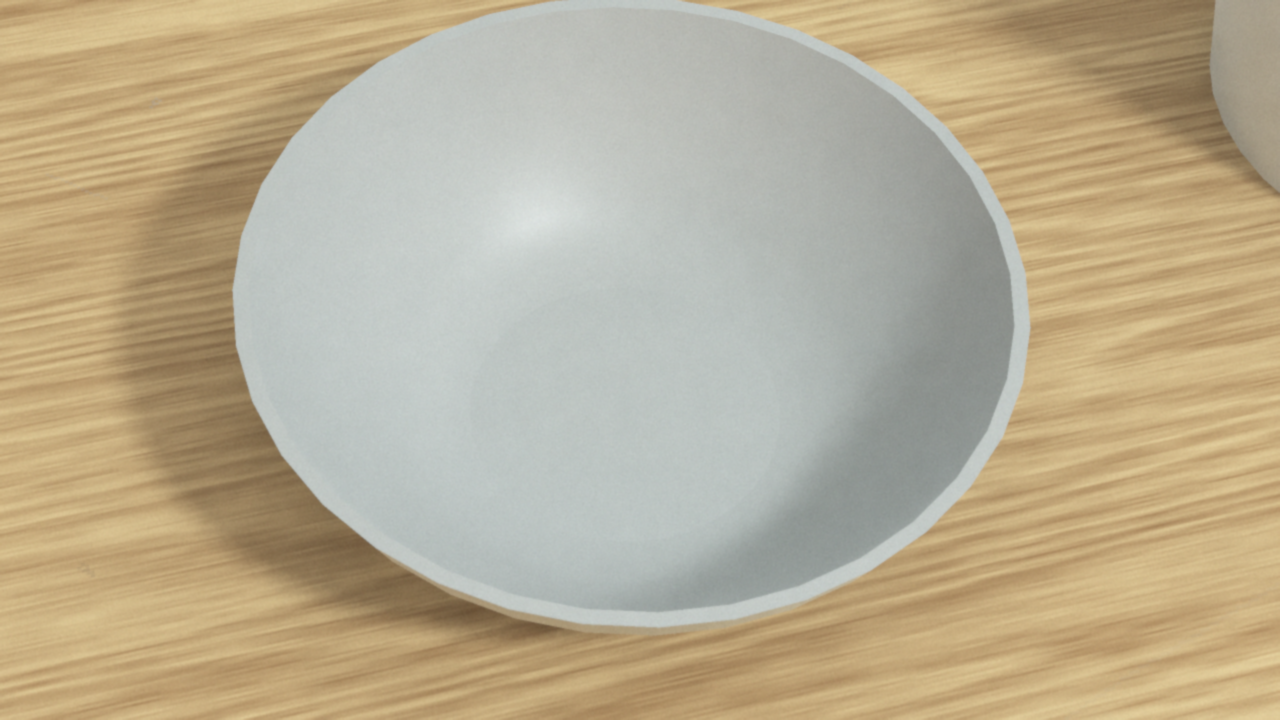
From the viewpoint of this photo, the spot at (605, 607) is 45 cm away.
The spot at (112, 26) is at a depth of 56 cm.
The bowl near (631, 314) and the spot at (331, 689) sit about 11 cm from each other.
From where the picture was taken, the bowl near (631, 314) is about 51 cm away.
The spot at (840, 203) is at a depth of 51 cm.
